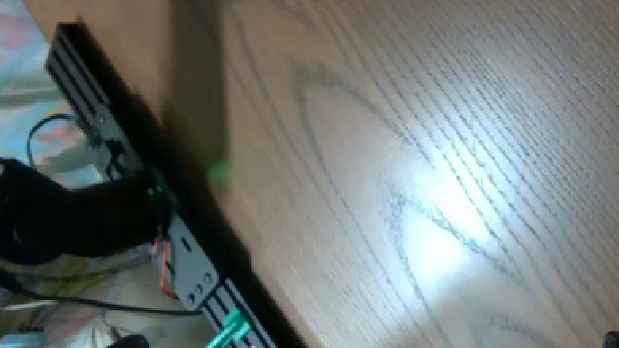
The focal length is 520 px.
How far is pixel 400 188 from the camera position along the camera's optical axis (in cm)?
33.9

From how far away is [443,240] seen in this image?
1.068 ft

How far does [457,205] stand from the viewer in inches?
12.36

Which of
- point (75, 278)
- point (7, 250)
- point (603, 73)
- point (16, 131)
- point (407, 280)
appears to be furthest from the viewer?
point (16, 131)

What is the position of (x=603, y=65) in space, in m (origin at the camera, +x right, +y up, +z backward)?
(0.148, 0.054, -0.243)

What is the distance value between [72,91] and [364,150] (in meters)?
0.342

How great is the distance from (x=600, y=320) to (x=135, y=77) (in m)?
0.438

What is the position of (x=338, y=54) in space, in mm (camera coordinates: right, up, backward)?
(21, 80, -349)

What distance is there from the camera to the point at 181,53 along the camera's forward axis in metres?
0.456

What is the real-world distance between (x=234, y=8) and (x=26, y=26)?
76.8 centimetres

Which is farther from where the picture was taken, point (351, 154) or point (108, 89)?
point (108, 89)

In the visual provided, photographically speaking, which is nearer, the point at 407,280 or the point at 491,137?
the point at 491,137

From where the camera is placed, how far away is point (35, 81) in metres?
1.126

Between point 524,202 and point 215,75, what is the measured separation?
0.267 metres

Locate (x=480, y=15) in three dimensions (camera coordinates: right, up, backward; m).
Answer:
(0.095, 0.088, -0.279)

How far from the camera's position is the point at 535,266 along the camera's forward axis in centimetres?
28.8

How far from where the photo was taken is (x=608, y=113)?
0.807 feet

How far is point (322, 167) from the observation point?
38.0cm

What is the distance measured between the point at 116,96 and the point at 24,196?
0.156 m

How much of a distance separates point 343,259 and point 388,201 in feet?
0.217

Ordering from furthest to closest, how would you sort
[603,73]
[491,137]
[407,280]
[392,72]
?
[407,280]
[392,72]
[491,137]
[603,73]

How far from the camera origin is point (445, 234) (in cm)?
32.4
